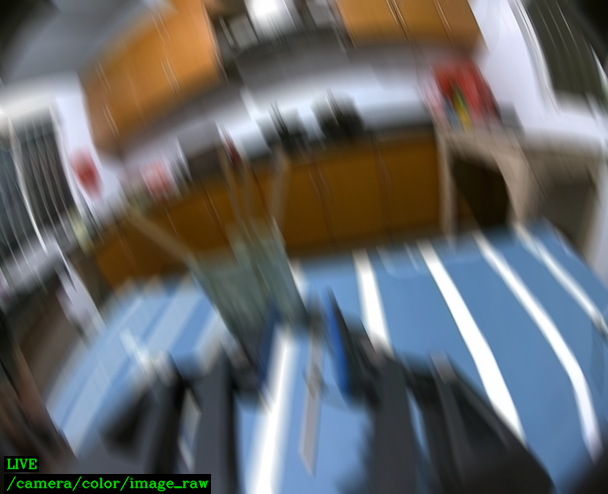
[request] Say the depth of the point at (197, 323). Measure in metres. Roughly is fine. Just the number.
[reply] 0.4
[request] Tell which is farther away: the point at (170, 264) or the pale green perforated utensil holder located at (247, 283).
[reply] point at (170, 264)
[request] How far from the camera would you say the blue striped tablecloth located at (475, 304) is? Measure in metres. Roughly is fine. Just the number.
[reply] 0.3
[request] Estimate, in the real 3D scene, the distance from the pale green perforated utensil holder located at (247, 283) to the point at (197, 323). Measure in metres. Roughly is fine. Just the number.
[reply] 0.2
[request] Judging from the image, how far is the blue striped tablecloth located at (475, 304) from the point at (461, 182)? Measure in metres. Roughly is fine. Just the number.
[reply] 1.4
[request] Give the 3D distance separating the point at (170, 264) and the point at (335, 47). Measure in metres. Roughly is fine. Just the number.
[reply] 2.3
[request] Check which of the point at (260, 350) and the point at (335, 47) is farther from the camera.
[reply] point at (335, 47)
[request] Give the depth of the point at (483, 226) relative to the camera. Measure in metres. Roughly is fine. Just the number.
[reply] 1.4
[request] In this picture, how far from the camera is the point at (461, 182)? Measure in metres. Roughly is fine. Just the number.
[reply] 1.3
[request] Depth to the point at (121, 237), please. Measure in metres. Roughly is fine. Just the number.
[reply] 1.4
